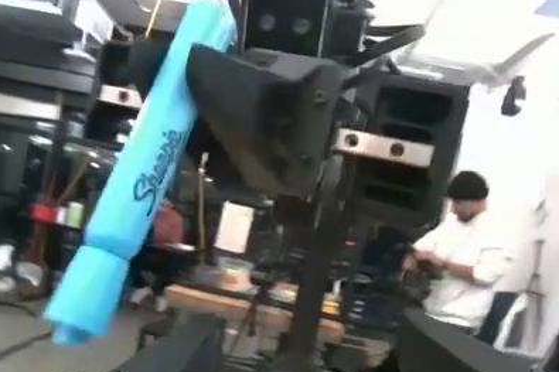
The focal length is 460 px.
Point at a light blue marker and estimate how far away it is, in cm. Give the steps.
Pixel: (82, 306)
Edge pixels: (118, 163), (168, 185)
Size in pixels = sqrt((168 - 118)^2 + (185 - 163)^2) = 55 px
Actual size ≈ 1.6 cm
Distance from the camera = focal length * actual size / size in pixels = 460 * 1.6 / 55 = 13.4 cm
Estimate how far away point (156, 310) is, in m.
4.694
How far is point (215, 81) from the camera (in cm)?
15.1
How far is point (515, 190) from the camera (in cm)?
381.2
